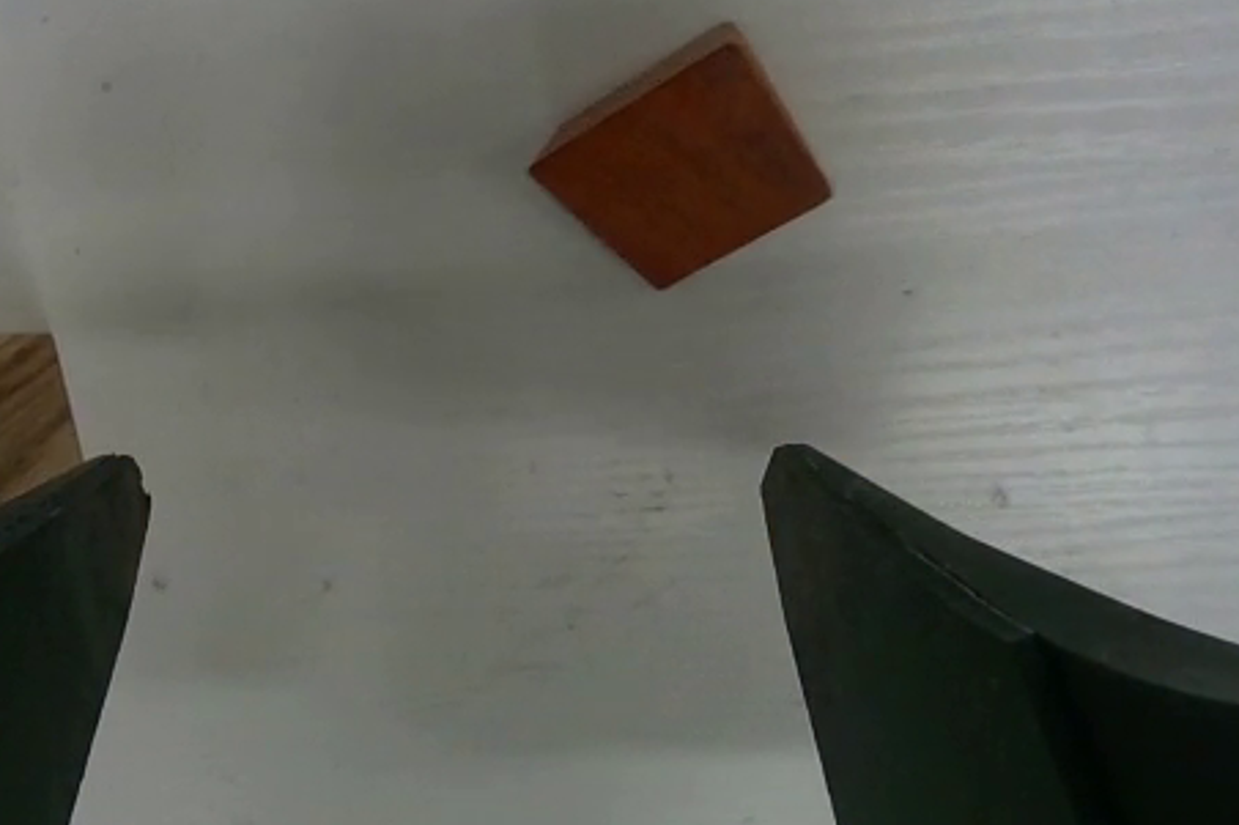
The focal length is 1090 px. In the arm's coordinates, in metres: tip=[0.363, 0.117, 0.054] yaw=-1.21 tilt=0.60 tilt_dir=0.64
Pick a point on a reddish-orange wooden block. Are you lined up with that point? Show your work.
Reddish-orange wooden block: pixel (689, 160)
Where the gripper would land if lowered straight down: (491, 398)
Offset right in the picture ≈ 0.030 m
Offset up in the picture ≈ 0.042 m
Picture right, in the arm's axes = (cos(yaw), sin(yaw)) = (cos(-1.21), sin(-1.21)) = (0.353, -0.936)
Picture up, in the arm's axes = (-sin(yaw), cos(yaw)) = (0.936, 0.353)
Move = offset right * picture right + offset up * picture up = 0.030 * (0.353, -0.936) + 0.042 * (0.936, 0.353) = (0.050, -0.013) m
Goal = tip + move = (0.363, 0.117) + (0.050, -0.013) = (0.413, 0.104) m
Length of the move = sqrt(0.050^2 + (-0.013)^2) = 0.052 m
Lined up (within 0.02 m)? 0.052 >= 0.02, so no
